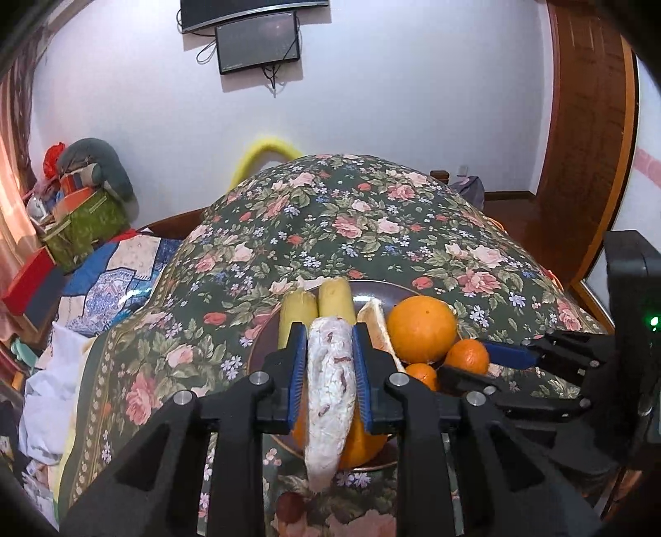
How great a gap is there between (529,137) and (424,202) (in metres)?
1.89

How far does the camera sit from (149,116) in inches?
36.48

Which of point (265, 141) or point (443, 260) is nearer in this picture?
point (443, 260)

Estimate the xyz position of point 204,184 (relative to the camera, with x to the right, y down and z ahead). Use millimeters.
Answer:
(-724, -466, 1268)

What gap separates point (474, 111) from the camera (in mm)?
1225

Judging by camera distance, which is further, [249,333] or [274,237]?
[274,237]

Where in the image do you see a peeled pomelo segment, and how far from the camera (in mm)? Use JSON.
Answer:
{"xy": [330, 396], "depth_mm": 87}

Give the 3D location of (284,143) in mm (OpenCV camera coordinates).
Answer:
(-245, -646, 1216)

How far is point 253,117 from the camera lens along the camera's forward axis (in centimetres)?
110.1

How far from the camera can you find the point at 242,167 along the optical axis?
1239mm

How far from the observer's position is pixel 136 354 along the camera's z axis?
208mm

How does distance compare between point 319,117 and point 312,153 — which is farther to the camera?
point 312,153

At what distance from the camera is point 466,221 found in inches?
16.71

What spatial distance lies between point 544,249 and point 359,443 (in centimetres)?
176.4

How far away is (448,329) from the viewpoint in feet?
0.62

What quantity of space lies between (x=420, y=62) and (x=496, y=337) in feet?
4.86

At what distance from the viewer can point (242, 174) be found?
4.150 ft

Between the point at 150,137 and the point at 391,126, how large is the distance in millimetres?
1370
